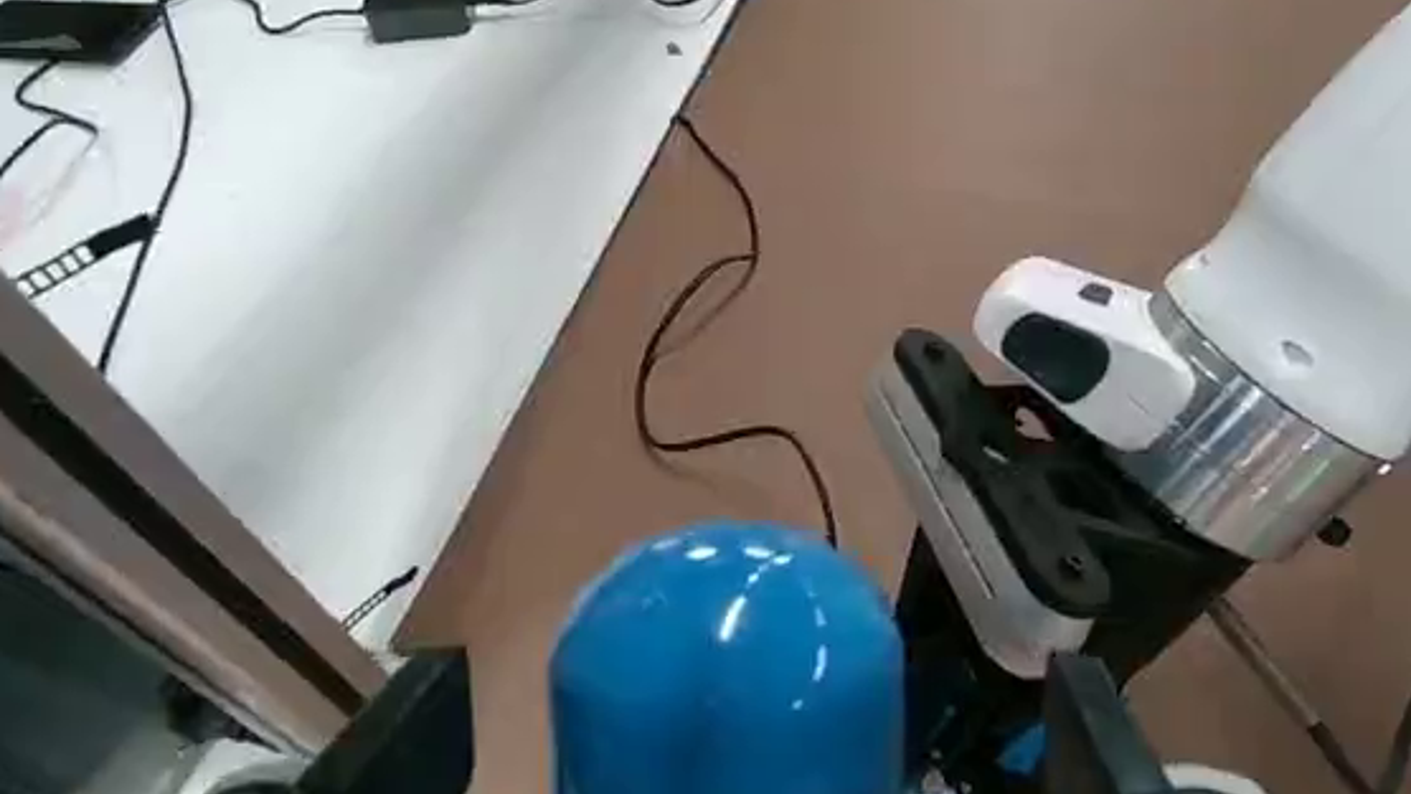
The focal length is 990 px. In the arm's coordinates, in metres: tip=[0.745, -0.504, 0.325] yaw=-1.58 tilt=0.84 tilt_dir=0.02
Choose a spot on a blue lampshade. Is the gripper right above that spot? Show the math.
Blue lampshade: pixel (729, 726)
Spot straight below the gripper: (764, 664)
Offset right in the picture ≈ 0.000 m
Offset up in the picture ≈ -0.023 m
Picture right, in the arm's axes = (cos(yaw), sin(yaw)) = (cos(-1.58), sin(-1.58)) = (-0.009, -1.000)
Picture up, in the arm's axes = (-sin(yaw), cos(yaw)) = (1.000, -0.009)
Move = offset right · picture right + offset up · picture up = 0.000 · (-0.009, -1.000) + (-0.023) · (1.000, -0.009) = (-0.023, 0.000) m
Goal = tip + move = (0.745, -0.504) + (-0.023, 0.000) = (0.722, -0.504) m
Distance to move = √((-0.023)² + 0.000²) = 0.023 m
Lined up (within 0.02 m)? 0.023 ≥ 0.02, so no
